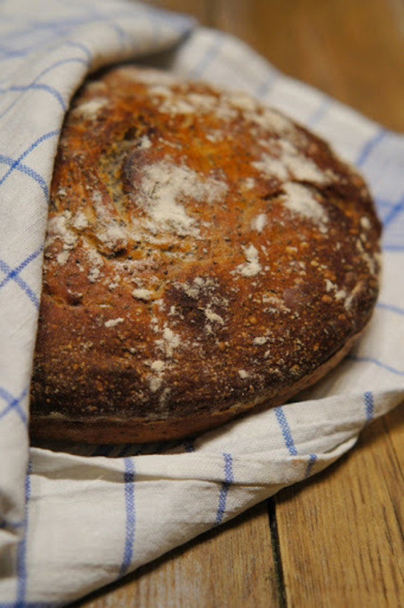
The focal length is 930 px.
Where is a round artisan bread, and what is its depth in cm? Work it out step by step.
Location: (192, 261)
Endpoints: (101, 441), (268, 110)
Apparent size = √((268 - 101)² + (441 - 110)²) = 371 px
Physical size ≈ 20.0 cm
Depth = focal length · physical size / apparent size = 930 · 20.0 / 371 = 50.1 cm
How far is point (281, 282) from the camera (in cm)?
50.4
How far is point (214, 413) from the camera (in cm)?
49.5
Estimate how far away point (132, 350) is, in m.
0.477
